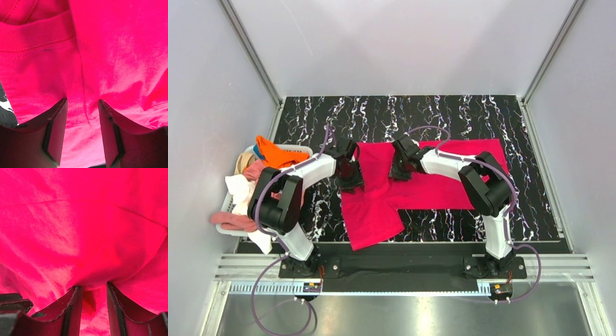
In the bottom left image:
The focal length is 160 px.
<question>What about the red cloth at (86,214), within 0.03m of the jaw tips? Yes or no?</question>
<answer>no</answer>
